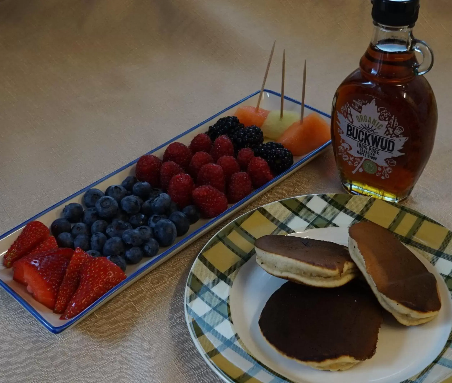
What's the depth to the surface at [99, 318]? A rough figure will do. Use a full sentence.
As far as I can tell, the surface at [99, 318] is 478 mm from the camera.
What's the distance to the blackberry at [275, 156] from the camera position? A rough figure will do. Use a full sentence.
The z-distance from the camera to the blackberry at [275, 156] is 571 mm.
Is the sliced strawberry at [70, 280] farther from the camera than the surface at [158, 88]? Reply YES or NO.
NO
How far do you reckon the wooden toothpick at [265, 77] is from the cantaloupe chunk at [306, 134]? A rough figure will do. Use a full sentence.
The distance of the wooden toothpick at [265, 77] from the cantaloupe chunk at [306, 134] is about 63 mm.
